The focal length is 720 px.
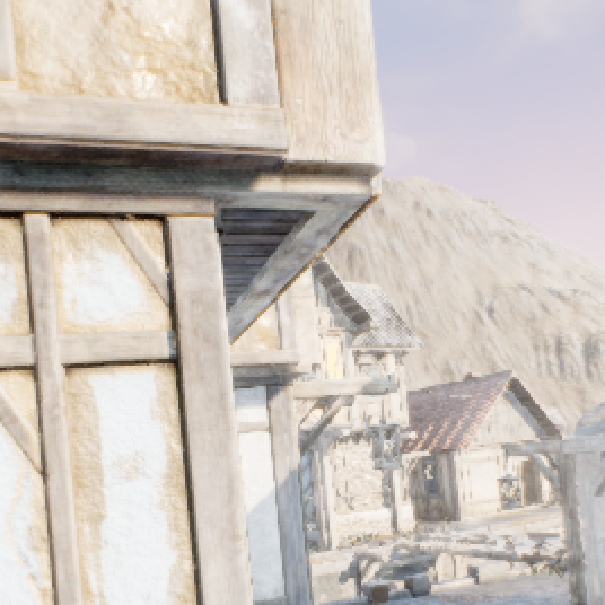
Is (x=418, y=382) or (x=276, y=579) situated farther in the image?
(x=418, y=382)

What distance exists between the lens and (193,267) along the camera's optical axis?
2390 millimetres

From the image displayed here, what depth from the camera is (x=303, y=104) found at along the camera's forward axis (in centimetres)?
245

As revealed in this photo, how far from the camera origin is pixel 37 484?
2.14 m

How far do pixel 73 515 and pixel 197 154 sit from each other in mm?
1138

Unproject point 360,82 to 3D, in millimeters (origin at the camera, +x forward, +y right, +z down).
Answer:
(2528, 198, -684)

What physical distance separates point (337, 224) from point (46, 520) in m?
1.47

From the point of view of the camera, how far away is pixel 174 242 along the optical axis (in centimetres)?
239

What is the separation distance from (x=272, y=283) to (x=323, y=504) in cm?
1999

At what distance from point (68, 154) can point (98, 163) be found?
10cm

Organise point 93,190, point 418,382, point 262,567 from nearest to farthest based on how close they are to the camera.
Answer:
point 93,190 < point 262,567 < point 418,382

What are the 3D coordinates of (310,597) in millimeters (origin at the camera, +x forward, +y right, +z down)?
(7059, 80, 3070)

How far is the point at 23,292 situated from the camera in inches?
89.4

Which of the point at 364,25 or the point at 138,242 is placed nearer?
the point at 138,242

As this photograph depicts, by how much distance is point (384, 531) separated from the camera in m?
25.9

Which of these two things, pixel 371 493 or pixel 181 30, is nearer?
pixel 181 30

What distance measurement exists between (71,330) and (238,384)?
513 centimetres

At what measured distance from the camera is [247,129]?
2322 mm

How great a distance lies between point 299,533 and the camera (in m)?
7.18

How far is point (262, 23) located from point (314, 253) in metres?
1.00

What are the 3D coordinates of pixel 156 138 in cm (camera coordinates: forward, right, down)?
(224, -41, -44)

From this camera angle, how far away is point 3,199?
2.27m

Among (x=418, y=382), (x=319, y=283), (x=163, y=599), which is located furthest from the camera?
(x=418, y=382)
